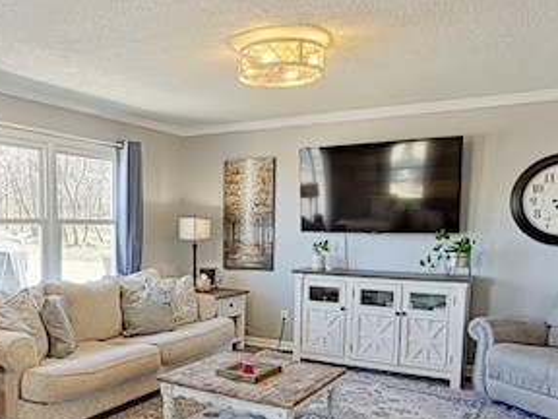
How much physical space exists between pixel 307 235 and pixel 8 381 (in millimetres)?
3435

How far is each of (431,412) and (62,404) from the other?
2.56 meters

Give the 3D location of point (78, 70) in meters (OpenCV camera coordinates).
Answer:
(-1.42, -0.96, 3.91)

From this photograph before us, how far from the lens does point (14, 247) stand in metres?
4.45

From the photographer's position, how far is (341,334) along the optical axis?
523 cm

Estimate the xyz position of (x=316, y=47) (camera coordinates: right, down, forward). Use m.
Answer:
(0.18, -0.89, 3.41)

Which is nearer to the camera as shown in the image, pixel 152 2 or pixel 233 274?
pixel 152 2

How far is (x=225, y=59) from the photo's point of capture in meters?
3.77

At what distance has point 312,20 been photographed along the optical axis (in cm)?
313

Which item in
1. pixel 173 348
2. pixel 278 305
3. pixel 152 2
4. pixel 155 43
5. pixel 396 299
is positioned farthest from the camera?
pixel 278 305

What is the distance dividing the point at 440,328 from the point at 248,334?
2.14 m

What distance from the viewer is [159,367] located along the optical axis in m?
4.02

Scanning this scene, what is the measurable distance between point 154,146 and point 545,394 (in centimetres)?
421

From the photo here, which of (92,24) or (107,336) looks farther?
(107,336)

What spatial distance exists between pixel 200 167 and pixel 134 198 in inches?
43.5

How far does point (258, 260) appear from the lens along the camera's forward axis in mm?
6135

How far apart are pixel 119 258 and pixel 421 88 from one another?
122 inches

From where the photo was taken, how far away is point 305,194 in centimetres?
578

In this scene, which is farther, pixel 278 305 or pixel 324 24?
pixel 278 305

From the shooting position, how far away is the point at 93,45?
11.1 feet

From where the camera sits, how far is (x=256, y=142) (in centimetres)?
613

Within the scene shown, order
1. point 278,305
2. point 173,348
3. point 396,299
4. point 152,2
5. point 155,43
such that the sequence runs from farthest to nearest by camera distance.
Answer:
point 278,305 → point 396,299 → point 173,348 → point 155,43 → point 152,2

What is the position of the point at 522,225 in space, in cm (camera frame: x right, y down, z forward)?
(197, 18, 511)
